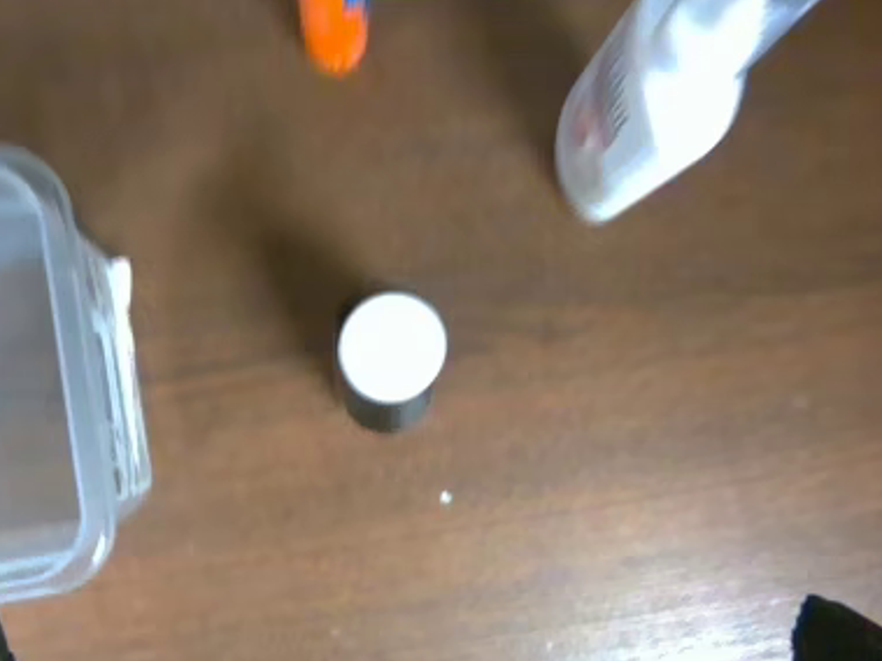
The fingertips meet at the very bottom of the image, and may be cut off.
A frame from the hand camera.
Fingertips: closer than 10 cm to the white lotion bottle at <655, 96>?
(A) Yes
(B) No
B
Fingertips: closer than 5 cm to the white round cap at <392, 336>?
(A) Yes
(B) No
B
